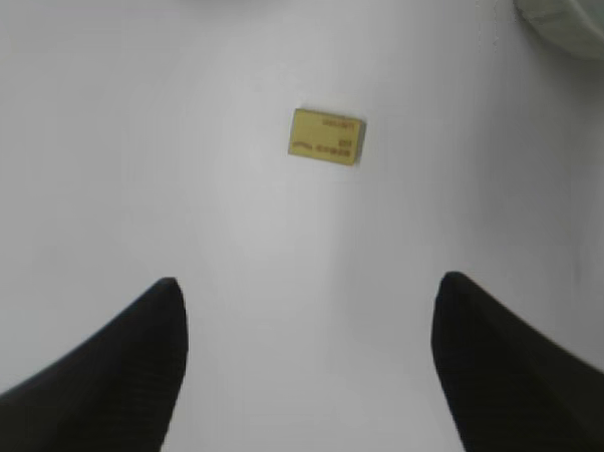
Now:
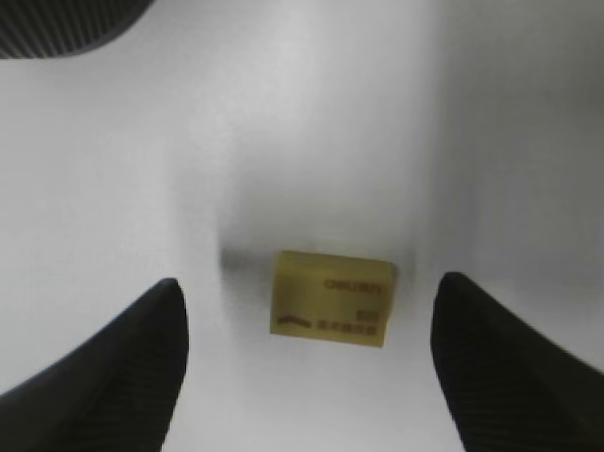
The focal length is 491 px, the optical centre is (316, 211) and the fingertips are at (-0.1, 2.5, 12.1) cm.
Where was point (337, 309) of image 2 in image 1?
[328, 138]
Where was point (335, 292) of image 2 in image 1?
[327, 127]
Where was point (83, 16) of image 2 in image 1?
out of view
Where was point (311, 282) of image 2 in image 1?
[314, 120]
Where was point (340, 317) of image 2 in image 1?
[329, 143]
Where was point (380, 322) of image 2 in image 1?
[353, 148]
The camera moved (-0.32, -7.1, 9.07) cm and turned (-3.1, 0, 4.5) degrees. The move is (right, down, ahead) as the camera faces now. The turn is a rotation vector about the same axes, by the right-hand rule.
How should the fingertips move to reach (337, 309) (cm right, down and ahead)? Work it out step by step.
Same point in image 1: (328, 138)
Lens distortion: small
With the camera's turn undone = (328, 138) rotated by (3.1, 0, -4.5) degrees = (321, 110)
Shift in y = 110 - 309 = -199 px
Pixels from centre = 110 - 211 = -101 px
Depth = (focal length * move down - pixels from centre * move ahead) / shift = (491 * (-7.1) - (-101) * 9.07) / (-199) = (-3486.1 - (-916.07)) / (-199) = -2570.03 / (-199) = 12.9 cm
Right of the camera = (x - centre x) * depth / focal length = (337 - 316) * 12.9 / 491 = 0.6 cm
Down from the camera = (y - centre y) * depth / focal length = (309 - 211) * 12.9 / 491 = 2.6 cm
Offset = (right, down, depth) - fingertips = (0.6, 2.6, 12.9) - (-0.1, 2.5, 12.1) = (0.7, 0.1, 0.8) cm
Between the fingers? maybe
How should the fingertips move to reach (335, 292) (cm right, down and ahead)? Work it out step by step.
Same point in image 1: (327, 127)
Lens distortion: small
With the camera's turn undone = (327, 127) rotated by (3.1, 0, -4.5) degrees = (319, 99)
Shift in y = 99 - 292 = -193 px
Pixels from centre = 99 - 211 = -112 px
Depth = (focal length * move down - pixels from centre * move ahead) / shift = (491 * (-7.1) - (-112) * 9.07) / (-193) = (-3486.1 - (-1015.84)) / (-193) = -2470.26 / (-193) = 12.8 cm
Right of the camera = (x - centre x) * depth / focal length = (335 - 316) * 12.8 / 491 = 0.5 cm
Down from the camera = (y - centre y) * depth / focal length = (292 - 211) * 12.8 / 491 = 2.1 cm
Offset = (right, down, depth) - fingertips = (0.5, 2.1, 12.8) - (-0.1, 2.5, 12.1) = (0.6, -0.4, 0.7) cm
Between the fingers? maybe
